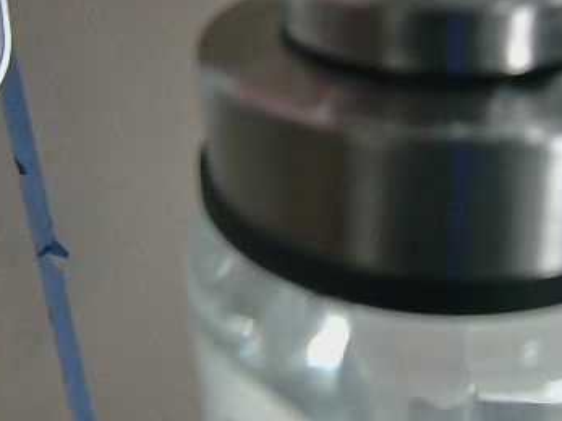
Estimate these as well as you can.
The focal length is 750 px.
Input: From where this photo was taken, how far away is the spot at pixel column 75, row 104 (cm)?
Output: about 27 centimetres
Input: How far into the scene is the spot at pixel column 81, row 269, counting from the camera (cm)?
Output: about 28 centimetres
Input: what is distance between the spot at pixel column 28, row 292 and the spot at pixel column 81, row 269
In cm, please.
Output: about 3 centimetres
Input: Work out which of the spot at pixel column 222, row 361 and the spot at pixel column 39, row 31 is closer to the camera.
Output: the spot at pixel column 39, row 31
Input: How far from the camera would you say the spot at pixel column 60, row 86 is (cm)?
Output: about 26 centimetres
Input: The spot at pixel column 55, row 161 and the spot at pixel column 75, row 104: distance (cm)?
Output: about 2 centimetres
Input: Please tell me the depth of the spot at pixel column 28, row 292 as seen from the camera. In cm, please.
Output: about 25 centimetres
